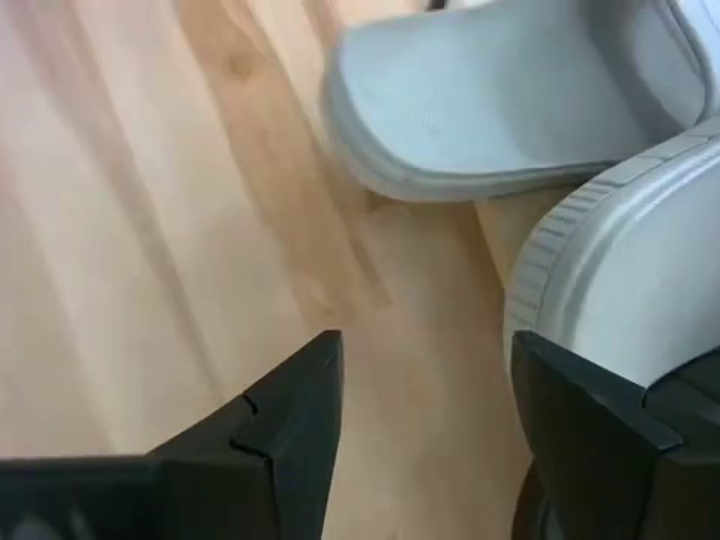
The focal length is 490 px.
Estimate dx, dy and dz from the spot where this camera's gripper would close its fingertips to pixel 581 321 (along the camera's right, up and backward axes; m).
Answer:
(0.047, 0.003, -0.031)

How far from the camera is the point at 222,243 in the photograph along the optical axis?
233 mm

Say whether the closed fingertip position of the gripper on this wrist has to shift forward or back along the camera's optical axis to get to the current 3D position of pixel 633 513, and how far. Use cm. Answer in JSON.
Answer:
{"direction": "back", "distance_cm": 4.6}

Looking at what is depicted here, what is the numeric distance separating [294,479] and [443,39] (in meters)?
0.191

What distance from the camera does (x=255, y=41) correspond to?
0.881ft

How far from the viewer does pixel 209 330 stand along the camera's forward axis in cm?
22.1

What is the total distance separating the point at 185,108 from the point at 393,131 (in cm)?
12.5

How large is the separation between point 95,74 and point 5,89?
1.49 inches

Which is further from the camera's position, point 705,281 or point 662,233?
point 705,281

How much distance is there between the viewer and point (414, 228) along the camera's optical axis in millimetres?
256

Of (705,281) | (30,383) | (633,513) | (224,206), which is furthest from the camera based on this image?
(224,206)

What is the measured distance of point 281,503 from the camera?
0.202 ft

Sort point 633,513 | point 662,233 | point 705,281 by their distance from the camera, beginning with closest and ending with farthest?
point 633,513 < point 662,233 < point 705,281

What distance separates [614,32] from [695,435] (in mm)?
214

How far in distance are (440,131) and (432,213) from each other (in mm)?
77

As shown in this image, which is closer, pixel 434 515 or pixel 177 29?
pixel 434 515

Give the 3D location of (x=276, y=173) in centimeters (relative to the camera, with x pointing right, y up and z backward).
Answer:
(-4.1, 4.9, -24.9)

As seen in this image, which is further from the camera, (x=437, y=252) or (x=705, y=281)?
(x=437, y=252)

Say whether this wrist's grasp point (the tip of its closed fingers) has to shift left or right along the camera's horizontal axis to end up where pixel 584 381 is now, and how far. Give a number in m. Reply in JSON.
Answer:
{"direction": "right", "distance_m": 0.019}

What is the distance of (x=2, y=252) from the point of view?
213mm

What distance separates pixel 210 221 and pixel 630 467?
0.684ft

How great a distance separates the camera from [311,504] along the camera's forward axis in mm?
77

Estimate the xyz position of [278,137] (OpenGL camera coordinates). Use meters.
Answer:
(-0.042, 0.069, -0.255)

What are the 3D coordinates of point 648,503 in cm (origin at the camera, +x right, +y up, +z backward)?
(3.7, -3.0, -5.9)

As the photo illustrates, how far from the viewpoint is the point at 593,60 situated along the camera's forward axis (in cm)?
21.6

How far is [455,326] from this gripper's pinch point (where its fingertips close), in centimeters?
14.0

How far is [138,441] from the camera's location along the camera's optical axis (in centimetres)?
20.2
